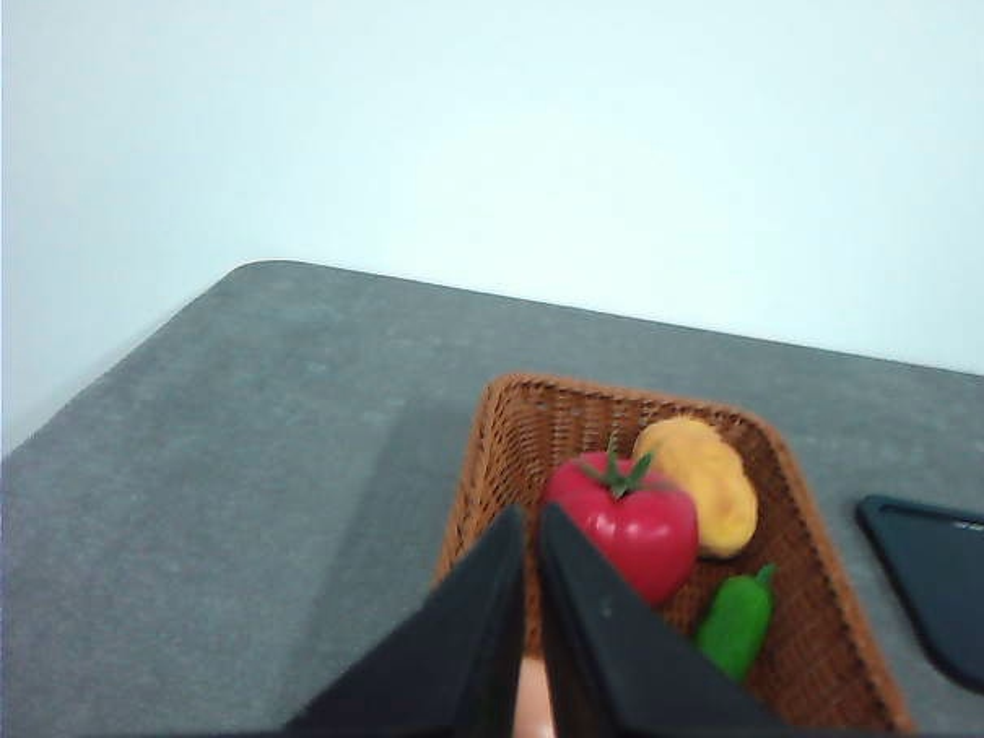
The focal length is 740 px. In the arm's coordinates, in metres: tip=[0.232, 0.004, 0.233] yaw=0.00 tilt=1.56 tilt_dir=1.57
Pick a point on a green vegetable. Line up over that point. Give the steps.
Green vegetable: pixel (737, 621)
Going straight down, the gripper lands: below the image
Error right in the image ~ 0.121 m
Error up in the image ~ 0.180 m
Image right, in the arm's axes = (cos(yaw), sin(yaw)) = (cos(0.00), sin(0.00)) = (1.000, 0.000)
Image up, in the arm's axes = (-sin(yaw), cos(yaw)) = (0.000, 1.000)
Move = error right * image right + error up * image up = 0.121 * (1.000, 0.000) + 0.180 * (0.000, 1.000) = (0.121, 0.180) m
New position = tip + move = (0.232, 0.004) + (0.121, 0.180) = (0.353, 0.184) m
Distance to move = sqrt(0.121**2 + 0.180**2) = 0.217 m
Lined up before the move (within 0.02 m)? 0.217 >= 0.02, so no
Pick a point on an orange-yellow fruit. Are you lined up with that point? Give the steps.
Orange-yellow fruit: pixel (705, 480)
Going straight down, the gripper lands: below the image
Error right in the image ~ 0.116 m
Error up in the image ~ 0.259 m
Image right, in the arm's axes = (cos(yaw), sin(yaw)) = (cos(0.00), sin(0.00)) = (1.000, 0.000)
Image up, in the arm's axes = (-sin(yaw), cos(yaw)) = (0.000, 1.000)
Move = error right * image right + error up * image up = 0.116 * (1.000, 0.000) + 0.259 * (0.000, 1.000) = (0.116, 0.259) m
New position = tip + move = (0.232, 0.004) + (0.116, 0.259) = (0.348, 0.263) m
Distance to move = sqrt(0.116**2 + 0.259**2) = 0.284 m
Lined up (within 0.02 m)? 0.284 >= 0.02, so no
